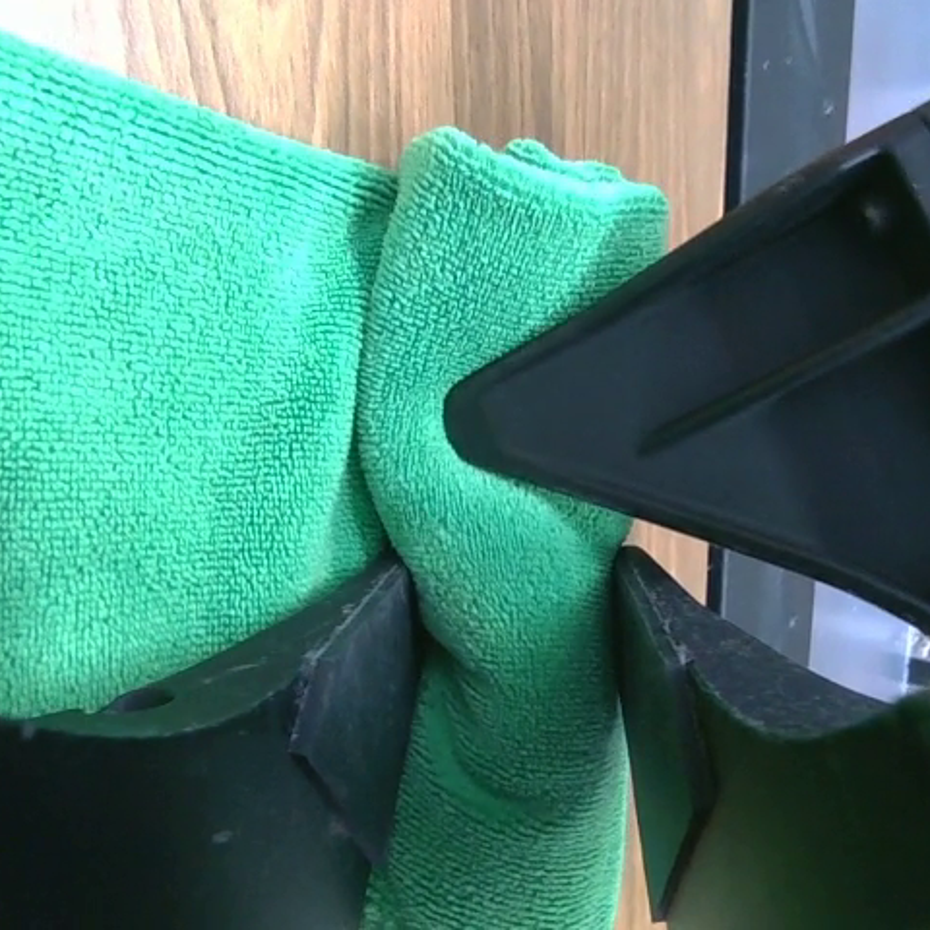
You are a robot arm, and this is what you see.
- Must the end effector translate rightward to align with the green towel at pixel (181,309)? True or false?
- false
